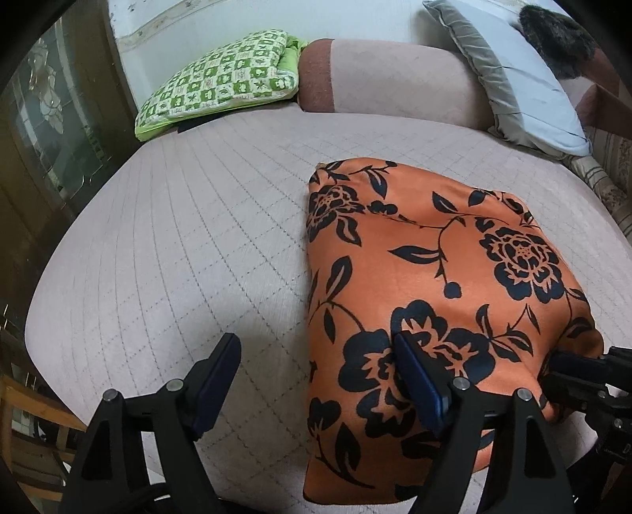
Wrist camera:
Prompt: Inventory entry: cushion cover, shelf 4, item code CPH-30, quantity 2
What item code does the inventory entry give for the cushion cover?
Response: CPH-30

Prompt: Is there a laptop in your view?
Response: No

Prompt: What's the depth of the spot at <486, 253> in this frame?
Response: 12.8 cm

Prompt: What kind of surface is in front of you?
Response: A pale quilted bed or couch

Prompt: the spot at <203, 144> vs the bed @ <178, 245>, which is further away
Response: the spot at <203, 144>

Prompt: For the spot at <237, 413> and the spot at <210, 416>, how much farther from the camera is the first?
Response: 4.9 cm

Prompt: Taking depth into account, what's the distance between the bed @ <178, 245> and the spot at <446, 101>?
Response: 60.6 cm

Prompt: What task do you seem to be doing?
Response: Handling or folding a floral cloth item

